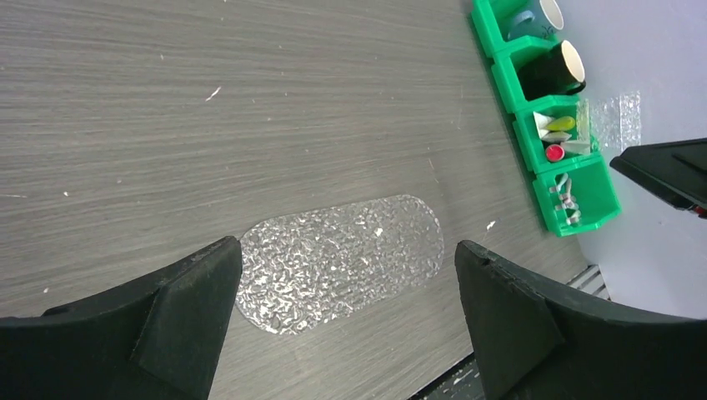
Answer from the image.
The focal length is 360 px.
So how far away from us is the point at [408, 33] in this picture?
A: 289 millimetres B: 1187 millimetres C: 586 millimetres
C
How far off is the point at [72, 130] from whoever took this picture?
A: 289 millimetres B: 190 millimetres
A
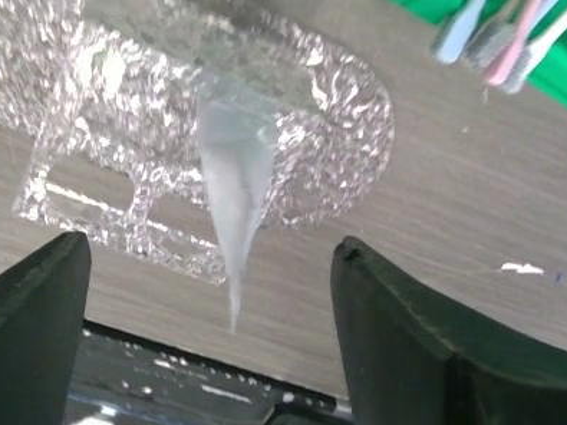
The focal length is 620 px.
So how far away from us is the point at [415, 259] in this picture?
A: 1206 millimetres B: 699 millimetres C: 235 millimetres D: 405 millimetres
D
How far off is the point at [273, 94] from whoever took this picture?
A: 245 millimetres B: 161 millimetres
A
